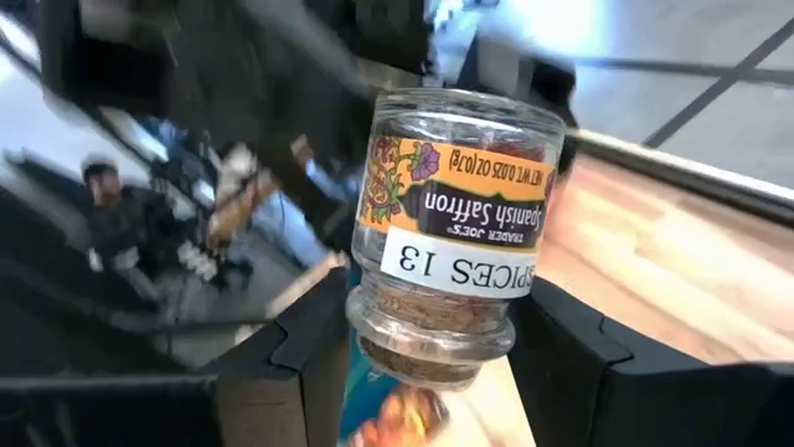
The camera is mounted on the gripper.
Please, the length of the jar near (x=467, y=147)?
59 mm
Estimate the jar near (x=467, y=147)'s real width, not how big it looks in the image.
40 mm
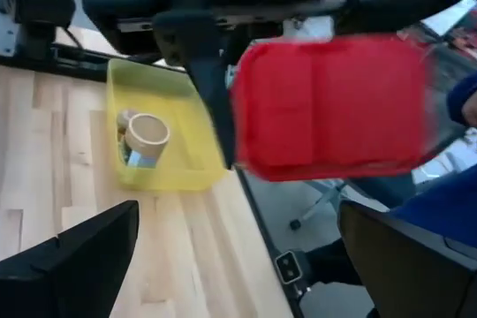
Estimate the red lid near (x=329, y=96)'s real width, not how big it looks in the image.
61 mm
